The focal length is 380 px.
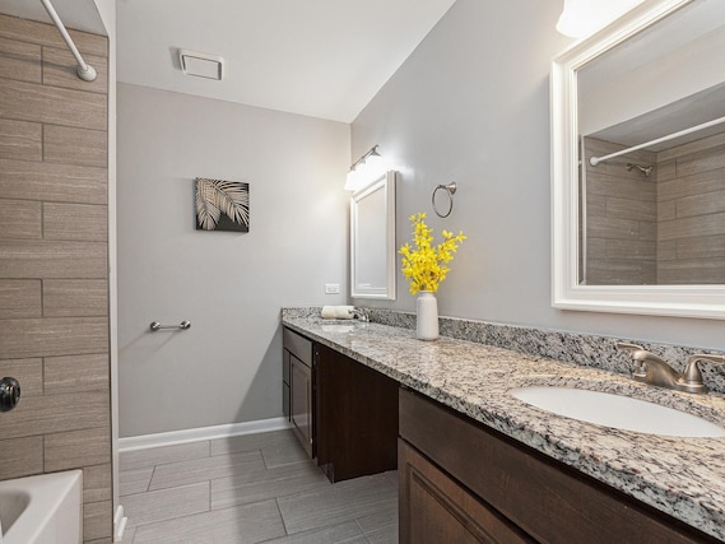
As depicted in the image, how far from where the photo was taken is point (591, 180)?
118 centimetres

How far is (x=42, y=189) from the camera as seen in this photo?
5.01ft

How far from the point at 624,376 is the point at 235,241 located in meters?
2.44

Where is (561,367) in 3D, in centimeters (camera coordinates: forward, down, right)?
(112, 28, 59)

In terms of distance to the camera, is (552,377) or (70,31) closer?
(552,377)

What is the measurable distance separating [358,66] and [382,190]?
77cm

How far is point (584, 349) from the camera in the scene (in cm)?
113

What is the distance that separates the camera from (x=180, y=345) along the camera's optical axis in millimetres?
2597

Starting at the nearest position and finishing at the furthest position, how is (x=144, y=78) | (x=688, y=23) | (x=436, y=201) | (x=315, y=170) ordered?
(x=688, y=23) → (x=436, y=201) → (x=144, y=78) → (x=315, y=170)

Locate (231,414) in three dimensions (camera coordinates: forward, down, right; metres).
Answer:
(2.71, 1.02, -0.94)

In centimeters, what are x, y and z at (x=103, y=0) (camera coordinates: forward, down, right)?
(154, -110, -105)

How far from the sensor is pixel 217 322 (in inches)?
106

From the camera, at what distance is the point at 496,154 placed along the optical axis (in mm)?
1562

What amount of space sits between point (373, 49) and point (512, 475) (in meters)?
2.24

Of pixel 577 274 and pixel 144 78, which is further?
pixel 144 78

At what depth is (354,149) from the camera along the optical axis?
120 inches

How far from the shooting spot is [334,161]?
3069 mm

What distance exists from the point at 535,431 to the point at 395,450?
1.69 m

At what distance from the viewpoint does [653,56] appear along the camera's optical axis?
102cm

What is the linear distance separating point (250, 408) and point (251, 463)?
0.54 meters

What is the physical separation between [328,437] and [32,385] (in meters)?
1.29

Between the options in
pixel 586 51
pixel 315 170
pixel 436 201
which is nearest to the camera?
pixel 586 51

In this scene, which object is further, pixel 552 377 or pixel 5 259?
pixel 5 259
